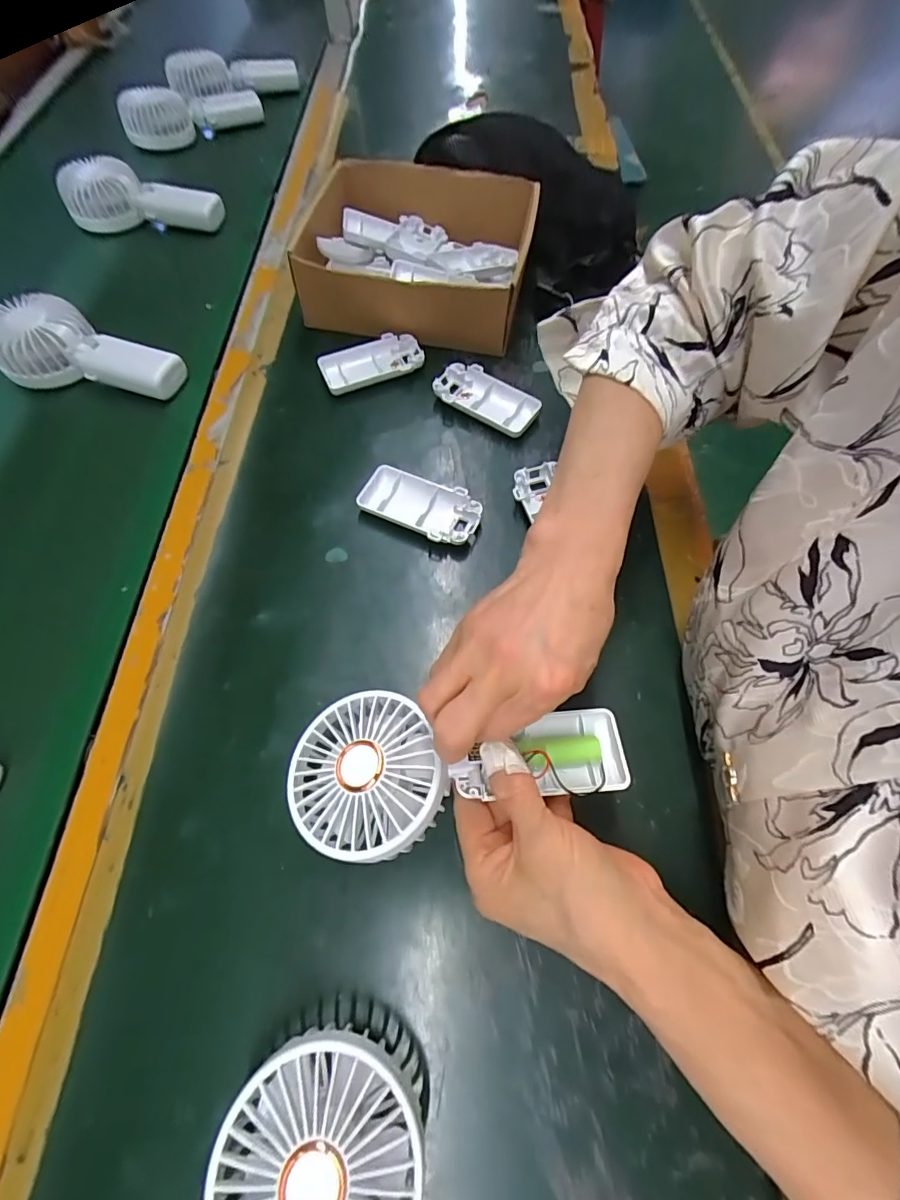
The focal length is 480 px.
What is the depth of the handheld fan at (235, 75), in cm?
71.5
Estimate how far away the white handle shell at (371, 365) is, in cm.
45.6
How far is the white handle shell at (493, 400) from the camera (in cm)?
43.6
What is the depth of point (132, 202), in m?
0.550
